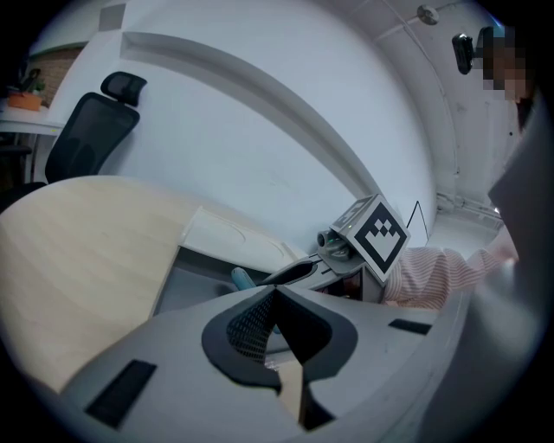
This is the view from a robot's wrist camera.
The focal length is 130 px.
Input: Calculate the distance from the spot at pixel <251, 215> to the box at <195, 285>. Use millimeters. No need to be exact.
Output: 672 mm
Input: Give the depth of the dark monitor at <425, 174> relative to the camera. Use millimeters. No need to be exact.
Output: I can't spot any dark monitor.
